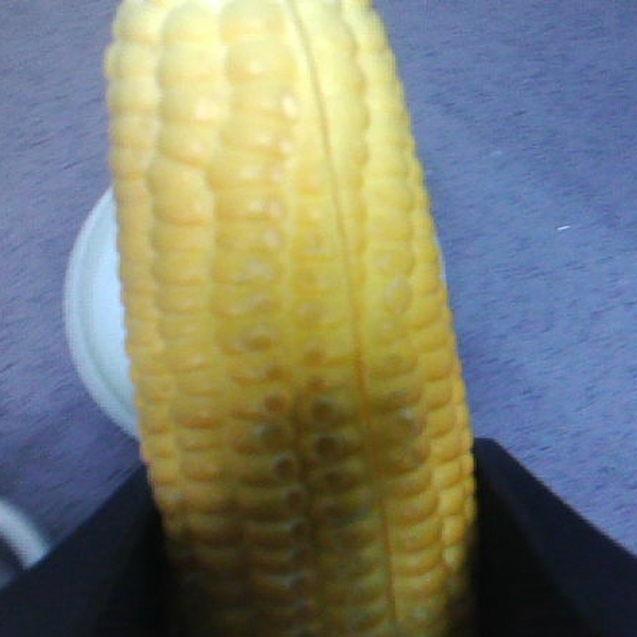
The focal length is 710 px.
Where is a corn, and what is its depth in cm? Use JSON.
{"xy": [298, 372], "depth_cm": 8.9}
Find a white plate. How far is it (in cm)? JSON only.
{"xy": [95, 314], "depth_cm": 37.0}
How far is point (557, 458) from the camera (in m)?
0.372
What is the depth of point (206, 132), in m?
0.087
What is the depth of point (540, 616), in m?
0.083
